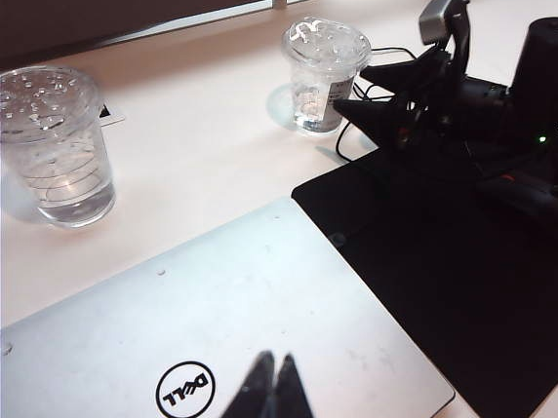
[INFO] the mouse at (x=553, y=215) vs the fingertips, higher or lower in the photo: Higher
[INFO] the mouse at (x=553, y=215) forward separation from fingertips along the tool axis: 31.7 centimetres
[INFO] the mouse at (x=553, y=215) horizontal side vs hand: Right
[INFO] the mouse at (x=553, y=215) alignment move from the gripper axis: 24.0 centimetres to the right / 15.7 centimetres down
